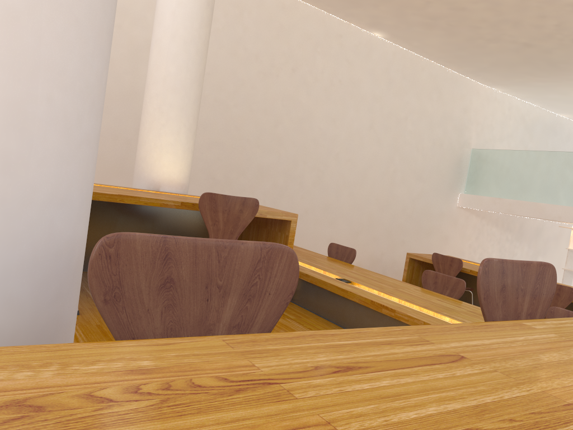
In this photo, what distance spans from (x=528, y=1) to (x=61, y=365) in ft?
19.8

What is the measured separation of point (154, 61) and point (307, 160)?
314 centimetres

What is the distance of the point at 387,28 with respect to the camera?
259 inches

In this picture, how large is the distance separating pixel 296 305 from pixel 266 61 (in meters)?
3.60

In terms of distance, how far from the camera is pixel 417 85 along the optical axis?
742cm

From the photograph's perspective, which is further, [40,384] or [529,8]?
[529,8]

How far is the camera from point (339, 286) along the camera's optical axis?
3.04 metres

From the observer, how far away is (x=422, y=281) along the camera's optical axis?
149 inches

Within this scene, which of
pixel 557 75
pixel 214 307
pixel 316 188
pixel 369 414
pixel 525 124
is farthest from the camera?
pixel 525 124

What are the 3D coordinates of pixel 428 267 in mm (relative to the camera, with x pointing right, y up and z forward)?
(1694, -622, 5902)

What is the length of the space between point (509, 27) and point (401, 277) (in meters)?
3.83

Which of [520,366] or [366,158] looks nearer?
[520,366]

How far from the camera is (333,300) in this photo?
122 inches

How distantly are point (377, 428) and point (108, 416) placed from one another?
23cm

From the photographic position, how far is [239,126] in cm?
590

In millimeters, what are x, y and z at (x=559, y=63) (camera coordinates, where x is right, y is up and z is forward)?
(3683, 2040, 6687)

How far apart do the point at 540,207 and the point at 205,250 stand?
24.1ft

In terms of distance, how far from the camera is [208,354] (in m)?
0.56

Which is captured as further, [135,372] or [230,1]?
[230,1]

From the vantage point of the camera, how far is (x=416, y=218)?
7.81 meters

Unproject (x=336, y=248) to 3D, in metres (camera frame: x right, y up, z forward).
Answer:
(0.47, -0.31, 4.63)

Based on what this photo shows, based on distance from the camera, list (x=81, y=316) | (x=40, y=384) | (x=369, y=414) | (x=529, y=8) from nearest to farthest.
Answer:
1. (x=40, y=384)
2. (x=369, y=414)
3. (x=81, y=316)
4. (x=529, y=8)

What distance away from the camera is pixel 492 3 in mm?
5437
